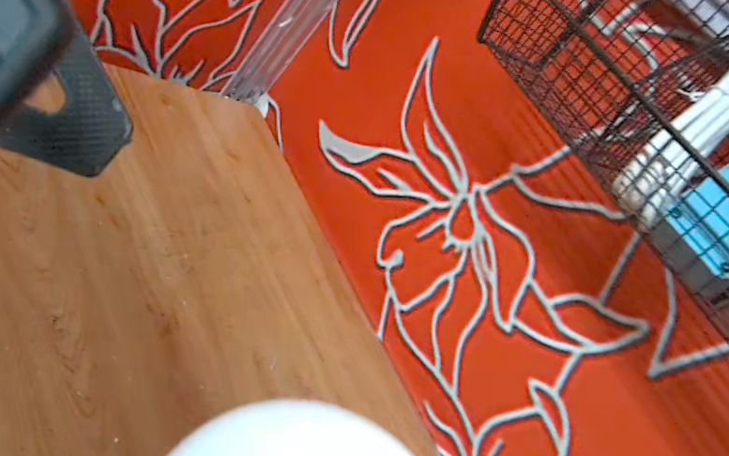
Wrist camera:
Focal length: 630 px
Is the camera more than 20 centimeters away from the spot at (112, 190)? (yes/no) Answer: yes
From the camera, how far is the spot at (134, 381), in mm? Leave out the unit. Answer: 409
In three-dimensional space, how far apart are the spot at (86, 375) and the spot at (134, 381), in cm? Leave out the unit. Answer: 3.3
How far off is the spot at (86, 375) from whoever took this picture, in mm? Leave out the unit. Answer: 387
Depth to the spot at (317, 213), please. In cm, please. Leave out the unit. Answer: 74.7
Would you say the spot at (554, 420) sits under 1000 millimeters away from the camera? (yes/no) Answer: yes
